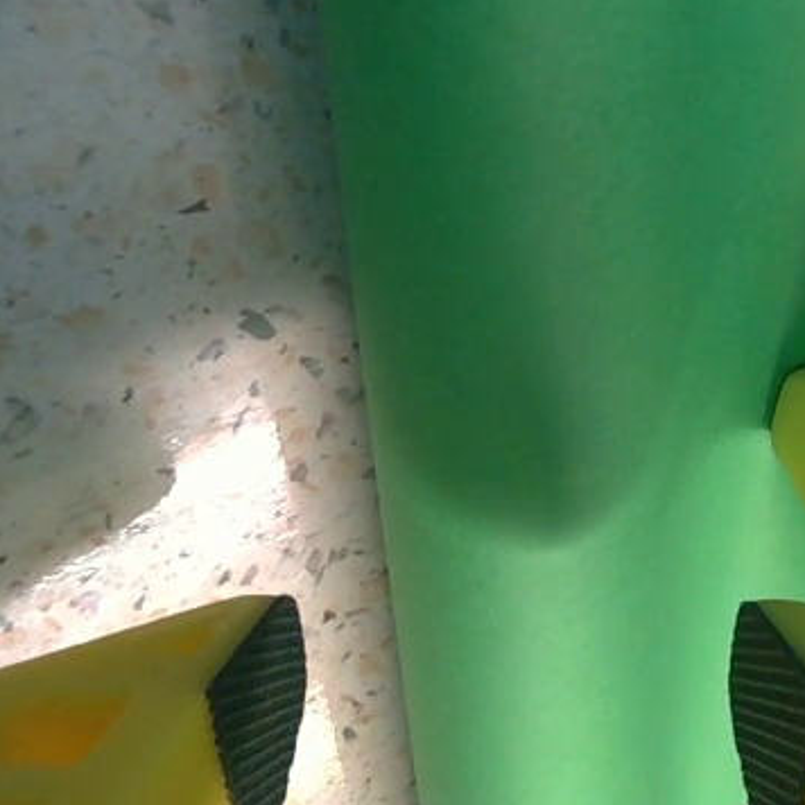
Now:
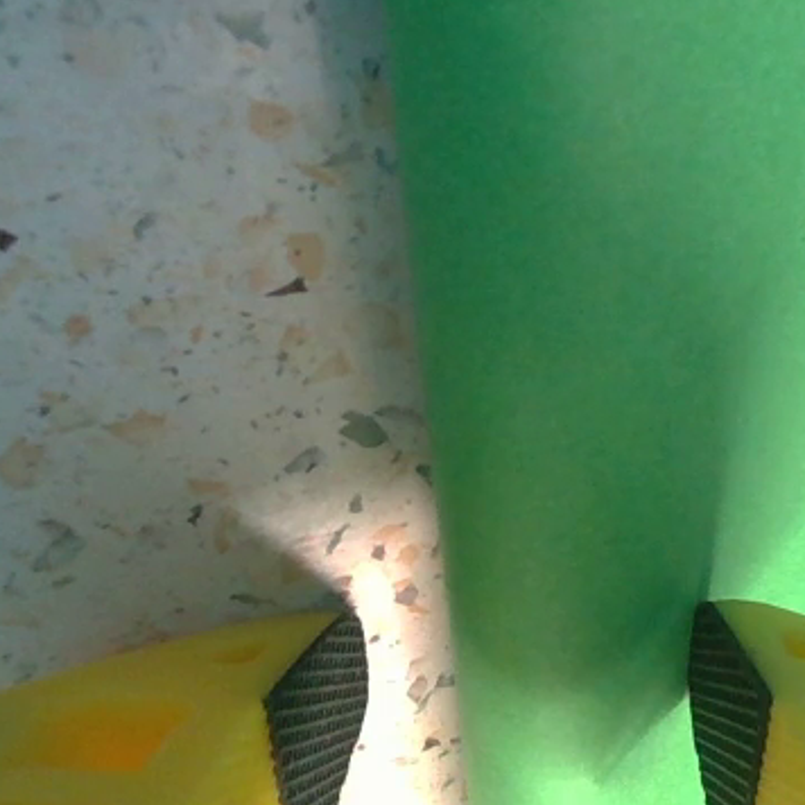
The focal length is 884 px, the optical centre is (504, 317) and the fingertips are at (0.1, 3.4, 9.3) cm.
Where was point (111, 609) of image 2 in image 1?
[62, 479]
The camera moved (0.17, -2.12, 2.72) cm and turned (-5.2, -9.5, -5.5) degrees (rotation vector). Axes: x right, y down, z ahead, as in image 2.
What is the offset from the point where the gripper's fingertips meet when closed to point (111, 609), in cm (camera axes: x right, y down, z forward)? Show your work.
Same point in image 1: (62, 479)
Lens distortion: small
Without the rotation = (62, 479) rotated by (5.2, 9.5, 5.5) degrees = (227, 356)
Disparity in y = 356 - 609 = -253 px
Pixels from centre = 356 - 317 = 39 px
Depth = (focal length * move down - pixels from centre * move ahead) / disparity = (884 * (-2.12) - 39 * 2.72) / (-253) = (-1874.08 - 106.08) / (-253) = -1980.16 / (-253) = 7.8 cm
Right of the camera = (x - centre x) * depth / focal length = (111 - 504) * 7.8 / 884 = -3.5 cm
Down from the camera = (y - centre y) * depth / focal length = (609 - 317) * 7.8 / 884 = 2.6 cm
Offset = (right, down, depth) - fingertips = (-3.5, 2.6, 7.8) - (0.1, 3.4, 9.3) = (-3.6, -0.8, -1.5) cm
Would the fingertips close on that exact spot? maybe
